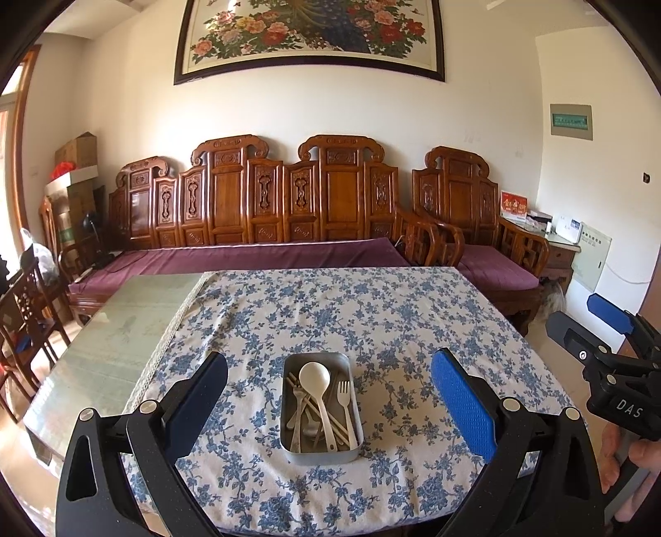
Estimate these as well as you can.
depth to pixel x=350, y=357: 54 centimetres
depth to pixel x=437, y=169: 145 centimetres
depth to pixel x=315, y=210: 148 centimetres
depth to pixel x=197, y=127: 127 centimetres
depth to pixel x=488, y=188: 148 centimetres
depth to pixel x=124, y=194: 133 centimetres
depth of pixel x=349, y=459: 31 centimetres
